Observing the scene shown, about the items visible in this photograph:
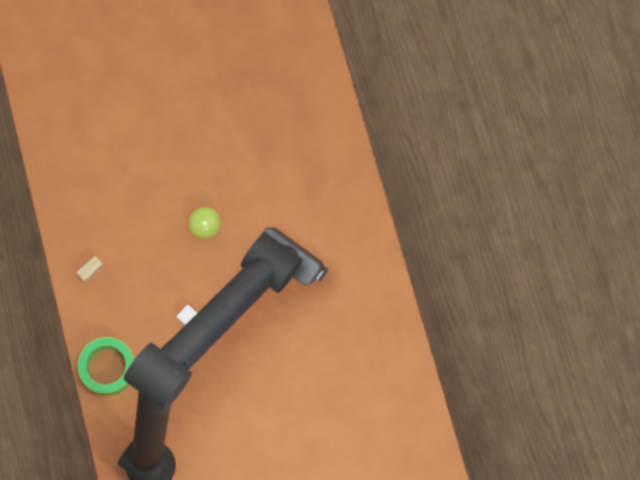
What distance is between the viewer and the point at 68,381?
3526 millimetres

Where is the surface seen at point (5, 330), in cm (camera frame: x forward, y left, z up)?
(355.3, 77.5, -22.3)

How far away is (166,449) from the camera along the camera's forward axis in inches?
107.10

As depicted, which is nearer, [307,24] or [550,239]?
[307,24]

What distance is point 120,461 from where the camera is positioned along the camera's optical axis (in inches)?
103.31

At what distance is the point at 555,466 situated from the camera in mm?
3498

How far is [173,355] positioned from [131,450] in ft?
1.59

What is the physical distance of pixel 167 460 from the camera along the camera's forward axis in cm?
262.1

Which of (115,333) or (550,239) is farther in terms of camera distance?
(550,239)

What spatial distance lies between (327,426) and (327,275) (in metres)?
0.30

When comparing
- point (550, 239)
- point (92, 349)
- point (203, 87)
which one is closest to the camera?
point (92, 349)

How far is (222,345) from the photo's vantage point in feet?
9.20

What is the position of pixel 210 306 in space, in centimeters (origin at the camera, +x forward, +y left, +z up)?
(228.0, 17.3, -10.5)

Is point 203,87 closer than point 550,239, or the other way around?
point 203,87

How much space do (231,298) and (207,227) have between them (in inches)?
20.67

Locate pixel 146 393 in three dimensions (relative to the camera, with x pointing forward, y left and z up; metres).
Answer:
(2.171, 0.261, -0.231)

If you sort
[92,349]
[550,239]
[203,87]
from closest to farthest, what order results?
1. [92,349]
2. [203,87]
3. [550,239]

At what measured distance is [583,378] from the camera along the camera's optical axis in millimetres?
3549

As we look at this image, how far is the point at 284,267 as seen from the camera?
2.37 m

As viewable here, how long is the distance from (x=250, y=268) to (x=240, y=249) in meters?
0.50

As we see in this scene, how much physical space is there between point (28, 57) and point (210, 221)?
0.52 metres

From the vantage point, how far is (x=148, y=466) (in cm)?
257.6

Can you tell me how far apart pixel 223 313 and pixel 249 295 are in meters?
0.07
